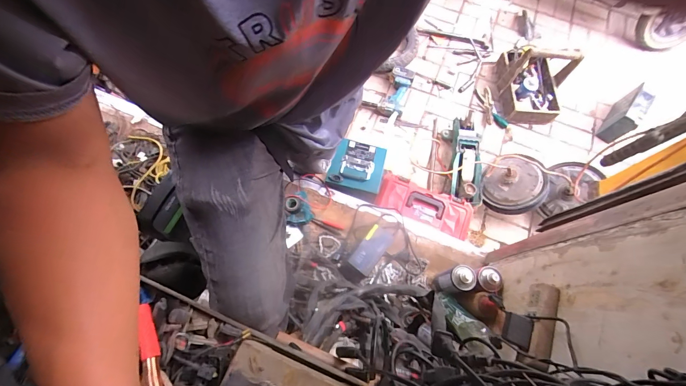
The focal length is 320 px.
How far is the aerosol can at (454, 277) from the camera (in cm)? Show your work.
Edges: (431, 282), (476, 276)
Actual span ≈ 12.8 cm
Span in pixels = √((476 − 431)² + (282 − 276)²) = 45 px
Depth = focal length × actual span / span in pixels = 320 × 12.8 / 45 = 91.0 cm
